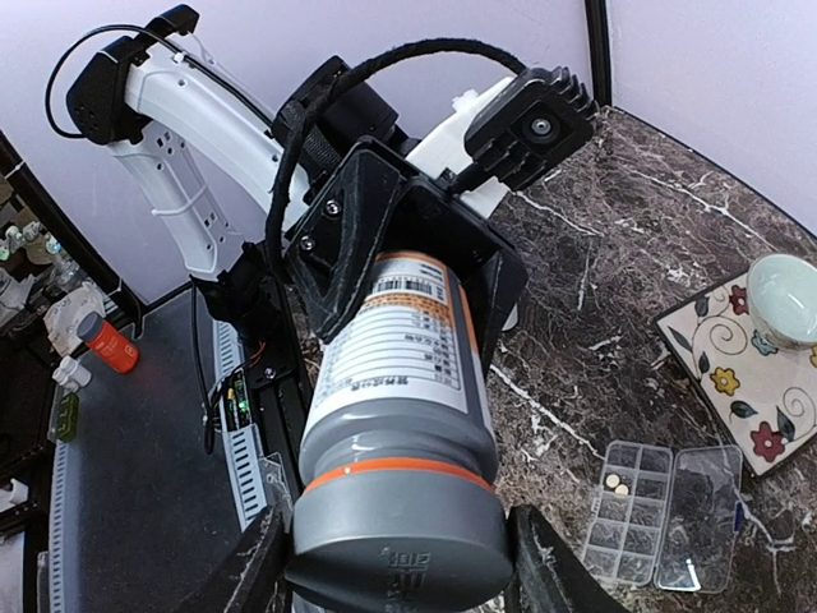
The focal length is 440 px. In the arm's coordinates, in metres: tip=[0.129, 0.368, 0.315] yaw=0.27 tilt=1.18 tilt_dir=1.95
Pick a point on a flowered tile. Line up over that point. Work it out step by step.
Flowered tile: at (758, 386)
Where the gripper would land: (398, 529)
Offset right in the image ≈ 0.303 m
Offset up in the image ≈ 0.138 m
Image right, in the arm's axes = (cos(yaw), sin(yaw)) = (cos(0.27), sin(0.27)) = (0.964, 0.267)
Image up, in the arm's axes = (-sin(yaw), cos(yaw)) = (-0.267, 0.964)
Move = offset right · image right + offset up · image up = 0.303 · (0.964, 0.267) + 0.138 · (-0.267, 0.964) = (0.255, 0.214) m
Goal = tip + move = (0.129, 0.368) + (0.255, 0.214) = (0.384, 0.582) m
Distance to move = √(0.255² + 0.214²) = 0.333 m
Already lined up (within 0.02 m)? 0.333 ≥ 0.02, so no
